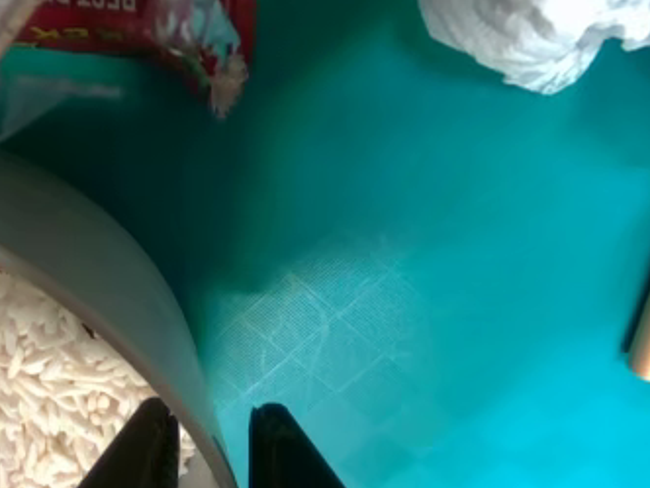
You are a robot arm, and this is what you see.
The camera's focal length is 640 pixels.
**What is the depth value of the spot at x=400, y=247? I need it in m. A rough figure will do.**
0.11 metres, roughly.

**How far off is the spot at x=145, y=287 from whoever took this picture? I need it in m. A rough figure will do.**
Looks like 0.09 metres.

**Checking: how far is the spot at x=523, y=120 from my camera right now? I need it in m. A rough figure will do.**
Roughly 0.11 metres from the viewpoint.

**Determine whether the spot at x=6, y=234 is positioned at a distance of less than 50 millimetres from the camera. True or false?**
False.

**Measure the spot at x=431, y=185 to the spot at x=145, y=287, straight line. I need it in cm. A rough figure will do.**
5 centimetres

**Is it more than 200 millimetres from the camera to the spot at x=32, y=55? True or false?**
False.

